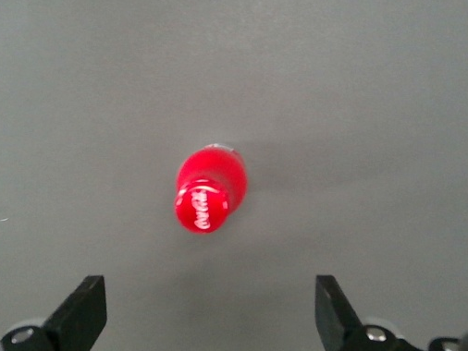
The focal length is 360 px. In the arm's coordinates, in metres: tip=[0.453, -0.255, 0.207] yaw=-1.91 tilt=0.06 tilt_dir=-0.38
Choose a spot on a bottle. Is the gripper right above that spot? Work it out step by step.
Bottle: at (211, 182)
Spot straight below the gripper: (220, 196)
Error right in the image ≈ 0.002 m
Error up in the image ≈ 0.039 m
Image right, in the arm's axes = (cos(yaw), sin(yaw)) = (cos(-1.91), sin(-1.91)) = (-0.333, -0.943)
Image up, in the arm's axes = (-sin(yaw), cos(yaw)) = (0.943, -0.333)
Move = error right × image right + error up × image up = 0.002 × (-0.333, -0.943) + 0.039 × (0.943, -0.333) = (0.036, -0.015) m
Goal = tip + move = (0.453, -0.255) + (0.036, -0.015) = (0.489, -0.270) m
Distance to move = √(0.036² + (-0.015)²) = 0.039 m
Lined up (within 0.02 m)? 0.039 ≥ 0.02, so no
